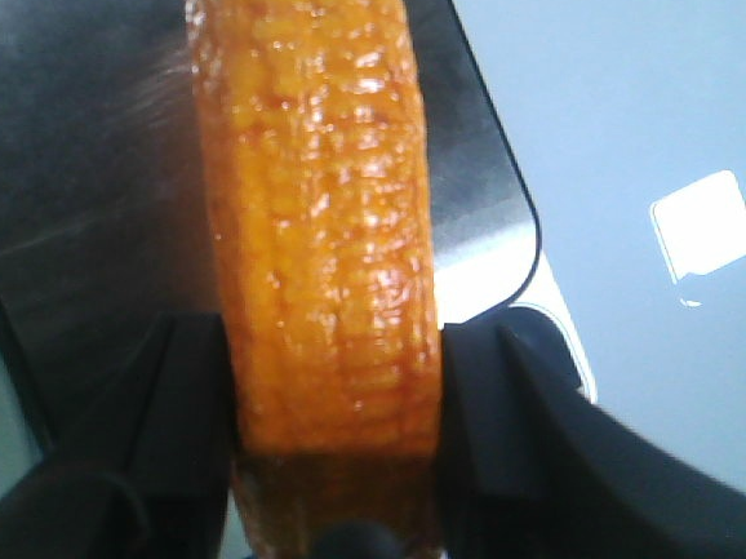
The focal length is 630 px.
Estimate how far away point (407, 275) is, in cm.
9.6
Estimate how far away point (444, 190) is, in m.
0.17
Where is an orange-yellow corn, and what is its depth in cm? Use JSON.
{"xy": [311, 119], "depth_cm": 9.3}
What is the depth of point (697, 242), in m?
0.25
